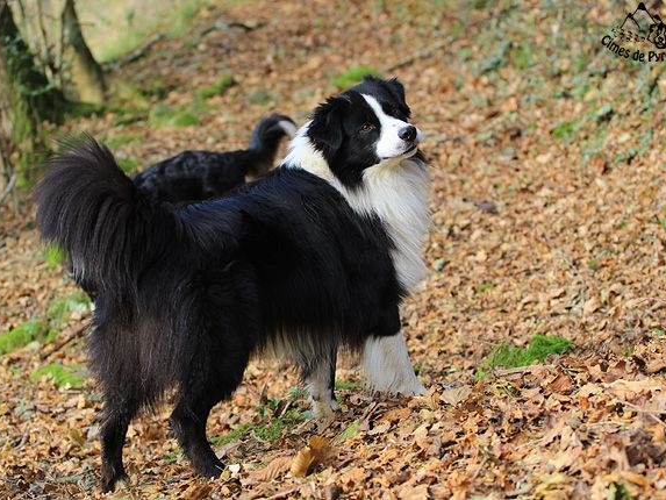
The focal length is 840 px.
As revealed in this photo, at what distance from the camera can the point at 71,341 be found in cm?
865

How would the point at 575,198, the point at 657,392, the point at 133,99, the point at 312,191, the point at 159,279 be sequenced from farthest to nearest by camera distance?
1. the point at 133,99
2. the point at 575,198
3. the point at 312,191
4. the point at 159,279
5. the point at 657,392

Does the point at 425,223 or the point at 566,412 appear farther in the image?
the point at 425,223

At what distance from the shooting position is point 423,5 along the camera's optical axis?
16.4 m

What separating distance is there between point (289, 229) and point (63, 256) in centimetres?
137

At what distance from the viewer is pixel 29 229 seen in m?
11.6

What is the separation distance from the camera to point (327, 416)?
19.2ft

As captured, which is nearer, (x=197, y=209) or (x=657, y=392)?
(x=657, y=392)

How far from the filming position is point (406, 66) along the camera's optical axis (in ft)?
46.7

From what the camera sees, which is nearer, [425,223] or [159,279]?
[159,279]

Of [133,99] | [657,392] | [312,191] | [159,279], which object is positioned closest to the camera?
[657,392]

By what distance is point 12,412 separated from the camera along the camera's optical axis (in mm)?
7373

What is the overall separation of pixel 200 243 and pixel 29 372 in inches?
169

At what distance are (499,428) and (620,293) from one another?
3287mm

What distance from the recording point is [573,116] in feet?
34.1

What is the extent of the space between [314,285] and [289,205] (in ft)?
1.75

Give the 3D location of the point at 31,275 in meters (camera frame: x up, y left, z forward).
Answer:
(-0.30, 3.67, 10.27)

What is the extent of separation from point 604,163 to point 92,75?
10.1 metres

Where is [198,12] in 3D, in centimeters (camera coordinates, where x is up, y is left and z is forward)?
(544, 308, 1925)

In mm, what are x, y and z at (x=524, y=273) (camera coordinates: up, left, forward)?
(-225, -1812, 7937)

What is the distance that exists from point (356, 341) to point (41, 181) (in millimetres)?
2343

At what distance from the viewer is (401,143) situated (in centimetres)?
554

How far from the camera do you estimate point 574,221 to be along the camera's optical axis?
27.7 ft
